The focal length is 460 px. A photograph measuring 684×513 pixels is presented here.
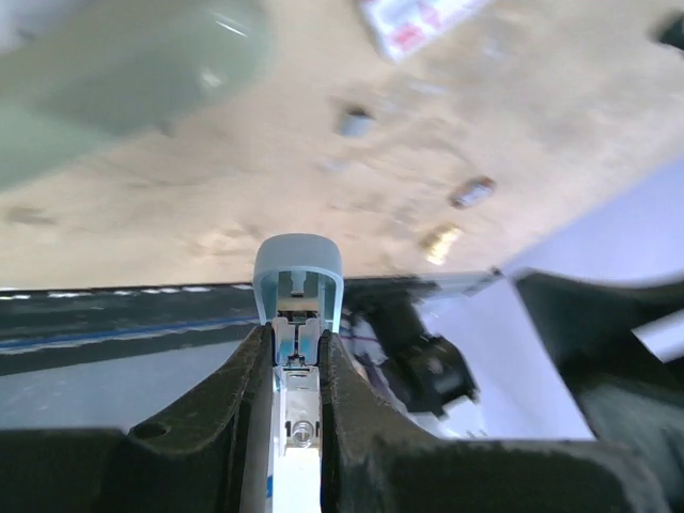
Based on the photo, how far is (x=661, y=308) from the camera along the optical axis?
10.25 inches

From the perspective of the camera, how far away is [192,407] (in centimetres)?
8.1

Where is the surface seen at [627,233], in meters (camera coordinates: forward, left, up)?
(0.684, -0.416, 0.033)

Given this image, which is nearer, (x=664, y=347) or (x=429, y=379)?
(x=664, y=347)

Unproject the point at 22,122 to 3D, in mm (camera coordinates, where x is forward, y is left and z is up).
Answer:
(105, 76, 32)

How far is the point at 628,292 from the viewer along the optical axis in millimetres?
262

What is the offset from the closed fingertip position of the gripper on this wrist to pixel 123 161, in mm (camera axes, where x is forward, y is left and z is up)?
(48, 81, 67)

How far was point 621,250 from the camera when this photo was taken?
688mm

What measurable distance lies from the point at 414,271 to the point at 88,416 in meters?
0.413

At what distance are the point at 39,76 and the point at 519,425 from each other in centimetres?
83.5

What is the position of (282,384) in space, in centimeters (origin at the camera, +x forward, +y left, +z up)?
(12.6, 1.6, -3.5)

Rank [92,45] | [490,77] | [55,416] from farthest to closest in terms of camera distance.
1. [55,416]
2. [490,77]
3. [92,45]

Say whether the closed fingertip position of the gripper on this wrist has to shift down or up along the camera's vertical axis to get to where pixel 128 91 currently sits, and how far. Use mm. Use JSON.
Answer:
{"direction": "up", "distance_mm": 64}

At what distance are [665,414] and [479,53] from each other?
181mm

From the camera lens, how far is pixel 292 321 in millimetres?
138

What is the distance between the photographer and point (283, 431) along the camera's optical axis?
12.1 cm

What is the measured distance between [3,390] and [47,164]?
312 millimetres

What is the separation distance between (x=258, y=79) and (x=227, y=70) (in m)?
0.086

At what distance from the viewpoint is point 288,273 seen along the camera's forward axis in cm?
14.3

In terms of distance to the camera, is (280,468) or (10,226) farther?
(10,226)

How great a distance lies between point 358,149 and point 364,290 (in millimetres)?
274

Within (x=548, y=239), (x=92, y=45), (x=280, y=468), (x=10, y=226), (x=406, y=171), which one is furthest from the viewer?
(x=548, y=239)

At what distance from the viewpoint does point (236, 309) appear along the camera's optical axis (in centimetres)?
41.3

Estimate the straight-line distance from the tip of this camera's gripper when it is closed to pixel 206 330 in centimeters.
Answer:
29.1

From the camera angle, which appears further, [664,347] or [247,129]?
[664,347]

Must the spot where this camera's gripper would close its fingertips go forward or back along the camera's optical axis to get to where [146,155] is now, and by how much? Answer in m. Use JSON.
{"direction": "forward", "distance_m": 0.050}

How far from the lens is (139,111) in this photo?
0.111m
